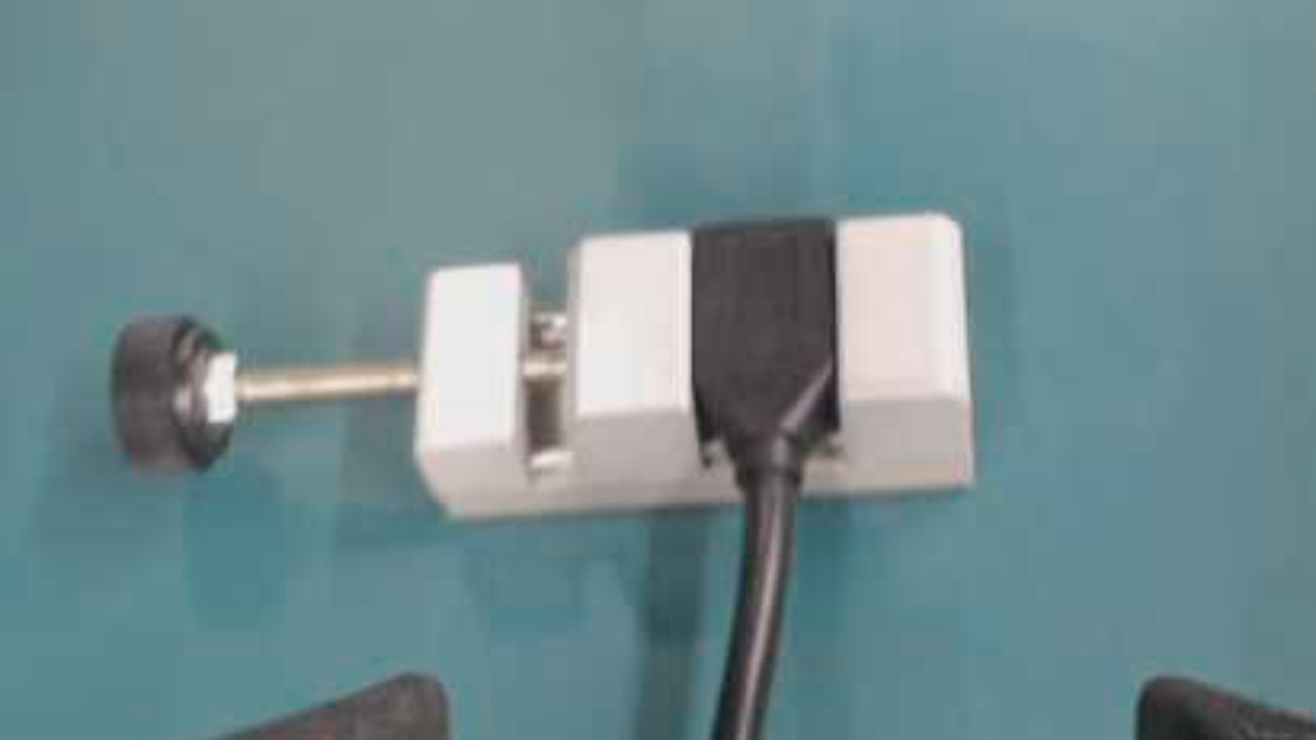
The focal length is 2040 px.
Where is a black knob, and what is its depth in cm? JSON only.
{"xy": [164, 427], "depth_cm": 25.2}
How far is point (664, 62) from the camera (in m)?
0.295
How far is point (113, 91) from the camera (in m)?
0.305
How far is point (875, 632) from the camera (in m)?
0.250
